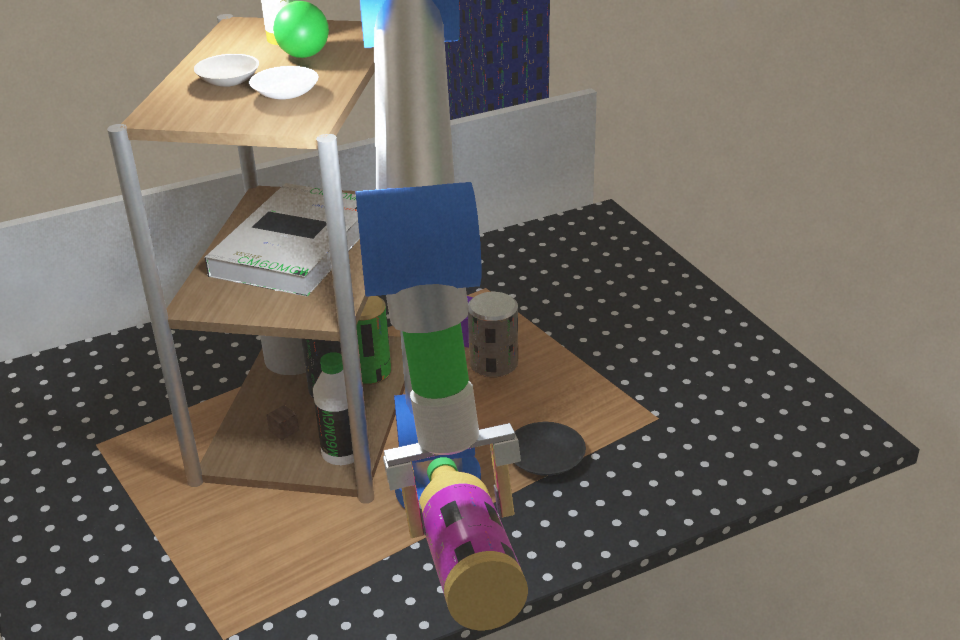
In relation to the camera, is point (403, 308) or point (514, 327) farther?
point (514, 327)

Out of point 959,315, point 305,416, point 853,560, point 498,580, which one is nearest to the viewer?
point 498,580

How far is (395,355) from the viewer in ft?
5.767

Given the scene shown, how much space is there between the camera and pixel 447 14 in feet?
3.676

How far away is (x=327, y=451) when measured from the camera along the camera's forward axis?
1.548m

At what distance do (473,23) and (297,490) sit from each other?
162.0cm

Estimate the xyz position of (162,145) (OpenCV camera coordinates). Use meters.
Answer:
(-1.041, -0.572, 3.795)

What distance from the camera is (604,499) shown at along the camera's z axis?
1508 mm

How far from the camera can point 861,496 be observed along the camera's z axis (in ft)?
7.736

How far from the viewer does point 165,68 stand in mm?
4341

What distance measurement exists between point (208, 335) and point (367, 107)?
2.291 m

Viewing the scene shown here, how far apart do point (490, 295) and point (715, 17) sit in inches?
129.13

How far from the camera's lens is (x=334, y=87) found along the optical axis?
1.337 metres

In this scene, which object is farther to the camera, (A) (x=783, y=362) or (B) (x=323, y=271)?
(A) (x=783, y=362)

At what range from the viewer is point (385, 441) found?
1.610m

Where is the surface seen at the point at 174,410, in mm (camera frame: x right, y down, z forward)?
(-389, 115, 1473)

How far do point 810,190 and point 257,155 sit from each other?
5.655 ft
